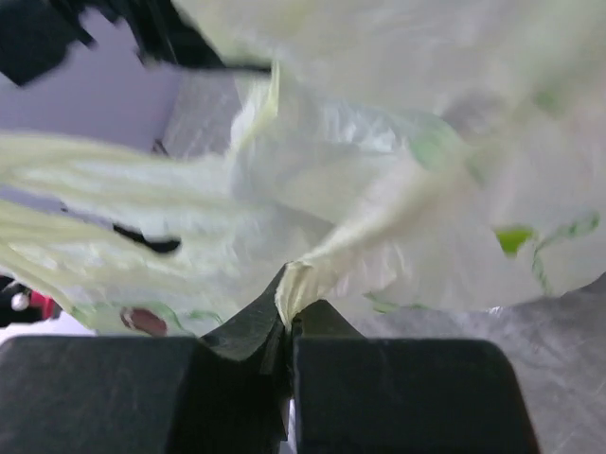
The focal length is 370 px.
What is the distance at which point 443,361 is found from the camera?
0.032 meters

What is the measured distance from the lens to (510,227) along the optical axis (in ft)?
0.657

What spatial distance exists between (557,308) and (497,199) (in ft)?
0.406

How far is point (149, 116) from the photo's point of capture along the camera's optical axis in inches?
30.23

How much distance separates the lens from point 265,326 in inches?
3.31

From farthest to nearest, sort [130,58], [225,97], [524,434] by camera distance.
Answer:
[130,58], [225,97], [524,434]

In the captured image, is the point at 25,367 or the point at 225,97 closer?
the point at 25,367

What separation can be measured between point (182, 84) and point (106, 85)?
13.7 centimetres

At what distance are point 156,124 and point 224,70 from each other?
23.08 inches

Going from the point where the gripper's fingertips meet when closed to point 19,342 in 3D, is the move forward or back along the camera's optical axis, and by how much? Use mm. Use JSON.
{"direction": "back", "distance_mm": 115}

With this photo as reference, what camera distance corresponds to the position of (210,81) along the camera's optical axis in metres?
0.655

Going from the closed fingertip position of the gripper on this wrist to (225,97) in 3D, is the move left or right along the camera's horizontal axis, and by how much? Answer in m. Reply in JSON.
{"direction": "left", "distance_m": 0.134}

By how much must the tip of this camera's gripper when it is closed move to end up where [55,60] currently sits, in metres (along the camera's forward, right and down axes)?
(0.149, -0.201, -0.153)

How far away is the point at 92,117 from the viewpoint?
0.712 meters

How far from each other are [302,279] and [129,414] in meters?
0.093

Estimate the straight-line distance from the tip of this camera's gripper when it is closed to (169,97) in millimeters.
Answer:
735

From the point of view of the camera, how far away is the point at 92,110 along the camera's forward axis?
0.704 m

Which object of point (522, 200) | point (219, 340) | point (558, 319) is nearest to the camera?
point (219, 340)

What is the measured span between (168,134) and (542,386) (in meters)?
0.756

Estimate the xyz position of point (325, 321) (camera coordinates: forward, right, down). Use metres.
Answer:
(0.088, 0.003, 0.023)

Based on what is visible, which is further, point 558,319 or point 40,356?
point 558,319

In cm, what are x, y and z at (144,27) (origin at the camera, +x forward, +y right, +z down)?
(26.0, -11.7, -13.9)

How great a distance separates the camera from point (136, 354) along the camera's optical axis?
0.108 ft

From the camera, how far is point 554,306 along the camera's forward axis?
0.265 meters

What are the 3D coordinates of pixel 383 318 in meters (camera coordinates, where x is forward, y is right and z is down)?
(0.370, 0.072, 0.093)

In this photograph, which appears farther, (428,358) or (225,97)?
(225,97)

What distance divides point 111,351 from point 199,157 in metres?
0.674
